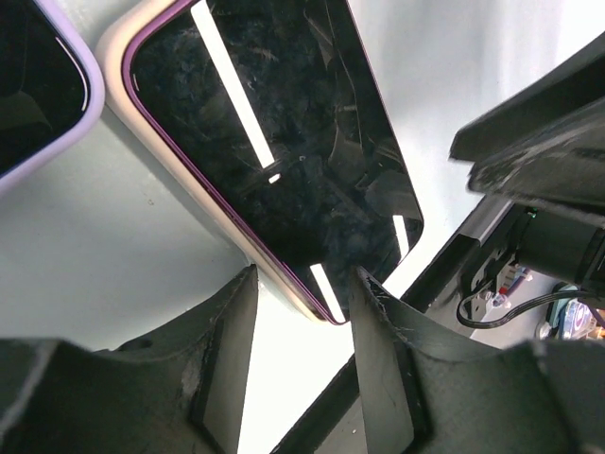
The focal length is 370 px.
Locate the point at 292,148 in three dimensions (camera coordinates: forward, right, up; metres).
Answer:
(0.127, -0.005, 0.028)

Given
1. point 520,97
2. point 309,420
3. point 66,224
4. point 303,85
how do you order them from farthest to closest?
point 309,420, point 520,97, point 303,85, point 66,224

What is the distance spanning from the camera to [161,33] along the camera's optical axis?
90 millimetres

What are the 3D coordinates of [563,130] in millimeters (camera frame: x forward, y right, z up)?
(129, 91, 35)

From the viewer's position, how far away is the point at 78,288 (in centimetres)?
10.8

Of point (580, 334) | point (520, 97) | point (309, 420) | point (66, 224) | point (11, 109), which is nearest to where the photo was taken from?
point (11, 109)

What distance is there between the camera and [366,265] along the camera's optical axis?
0.580 feet

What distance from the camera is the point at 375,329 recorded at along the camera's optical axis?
0.09m

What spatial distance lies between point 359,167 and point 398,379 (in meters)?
0.10

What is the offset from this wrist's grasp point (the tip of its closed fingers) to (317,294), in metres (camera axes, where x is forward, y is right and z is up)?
(0.013, 0.007, -0.011)

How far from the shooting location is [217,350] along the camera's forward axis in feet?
0.28

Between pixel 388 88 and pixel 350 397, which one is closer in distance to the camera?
pixel 388 88

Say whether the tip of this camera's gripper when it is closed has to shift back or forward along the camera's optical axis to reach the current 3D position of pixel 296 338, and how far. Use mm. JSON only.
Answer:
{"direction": "forward", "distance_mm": 40}

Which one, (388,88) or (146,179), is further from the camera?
(388,88)

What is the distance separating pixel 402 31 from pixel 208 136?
114 millimetres

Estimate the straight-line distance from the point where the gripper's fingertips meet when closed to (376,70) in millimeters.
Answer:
96

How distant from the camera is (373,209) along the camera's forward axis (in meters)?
0.17

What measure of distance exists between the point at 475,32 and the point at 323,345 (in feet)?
0.65

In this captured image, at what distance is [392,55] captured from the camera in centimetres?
16.8

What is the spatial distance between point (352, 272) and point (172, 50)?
9.4 cm

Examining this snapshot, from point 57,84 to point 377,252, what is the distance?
14.0cm

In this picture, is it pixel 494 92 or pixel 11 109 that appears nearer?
pixel 11 109

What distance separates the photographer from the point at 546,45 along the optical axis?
286 mm

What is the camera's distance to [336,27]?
0.12 metres

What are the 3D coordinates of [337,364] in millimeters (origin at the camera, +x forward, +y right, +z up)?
(228, 20, -83)

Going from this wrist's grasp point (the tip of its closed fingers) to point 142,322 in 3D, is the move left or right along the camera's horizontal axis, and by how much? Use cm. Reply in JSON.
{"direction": "left", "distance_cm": 5.4}

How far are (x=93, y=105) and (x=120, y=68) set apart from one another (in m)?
0.01
